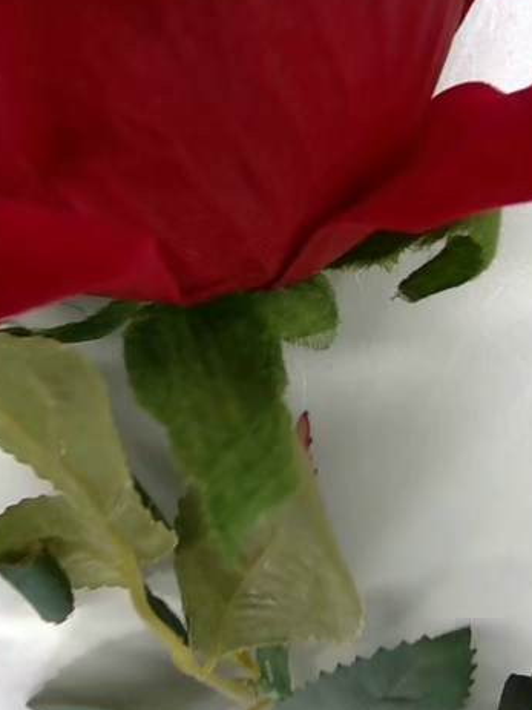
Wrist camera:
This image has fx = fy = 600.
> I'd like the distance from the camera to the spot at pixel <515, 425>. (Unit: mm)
Its depth is about 119 millimeters.
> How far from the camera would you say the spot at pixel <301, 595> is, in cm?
It's roughly 8.5 centimeters from the lens.
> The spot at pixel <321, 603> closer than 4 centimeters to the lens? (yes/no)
No.
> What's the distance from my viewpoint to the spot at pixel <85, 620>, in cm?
11.8 centimeters.
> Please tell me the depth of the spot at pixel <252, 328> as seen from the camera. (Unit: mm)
Roughly 63 millimeters from the viewpoint.
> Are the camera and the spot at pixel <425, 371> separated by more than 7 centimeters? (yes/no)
Yes.
